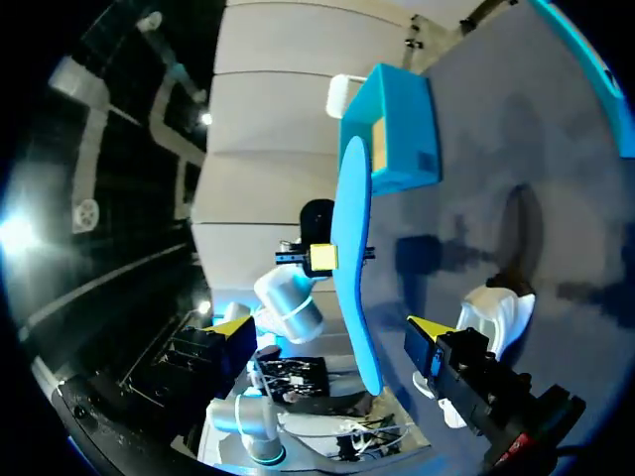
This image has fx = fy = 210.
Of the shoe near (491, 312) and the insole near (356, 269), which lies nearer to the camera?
insole
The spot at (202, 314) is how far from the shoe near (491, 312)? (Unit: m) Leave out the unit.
6.50
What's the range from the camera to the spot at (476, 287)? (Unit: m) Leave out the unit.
0.31
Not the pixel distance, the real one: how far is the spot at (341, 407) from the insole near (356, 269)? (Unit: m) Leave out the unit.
3.31
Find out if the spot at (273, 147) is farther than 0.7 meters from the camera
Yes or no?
yes
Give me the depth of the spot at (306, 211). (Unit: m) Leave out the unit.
0.30
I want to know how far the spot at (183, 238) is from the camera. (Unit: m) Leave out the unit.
4.52
